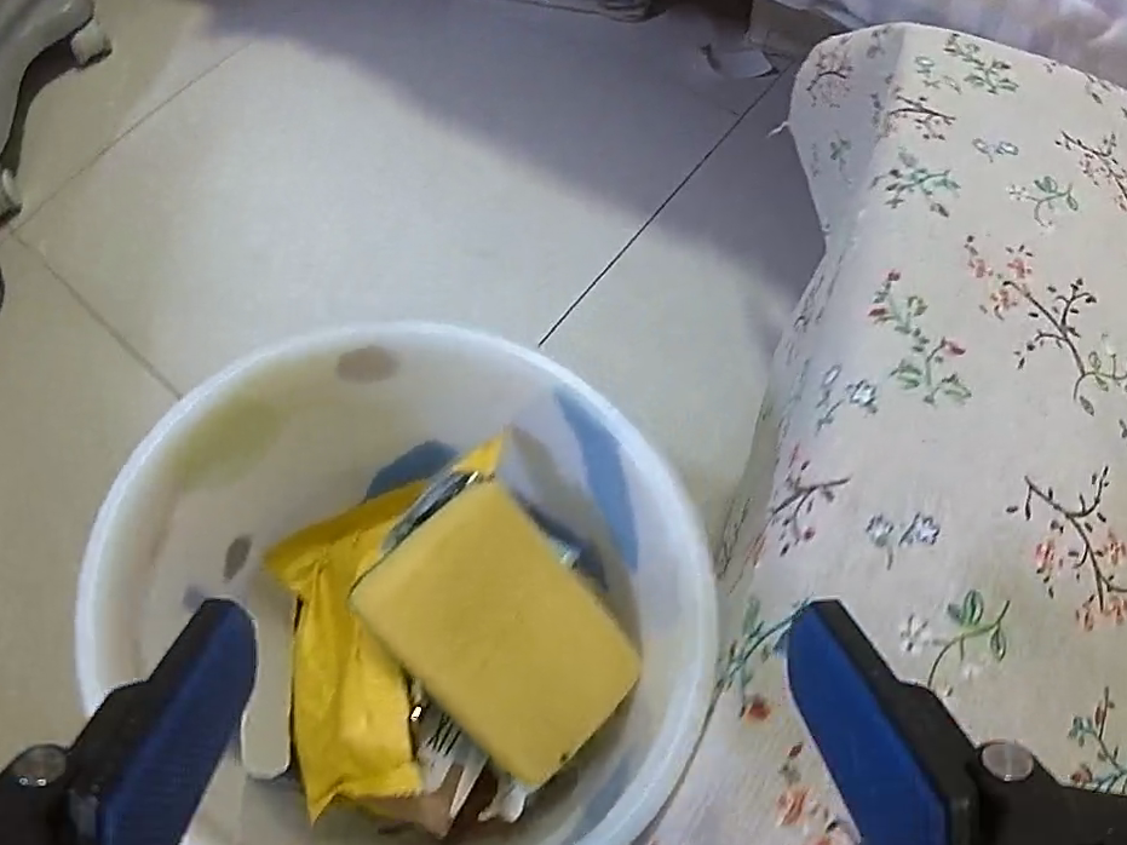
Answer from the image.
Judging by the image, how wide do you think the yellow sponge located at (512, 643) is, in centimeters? ~6.0 cm
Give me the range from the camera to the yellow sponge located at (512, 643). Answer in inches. ~8.8 in
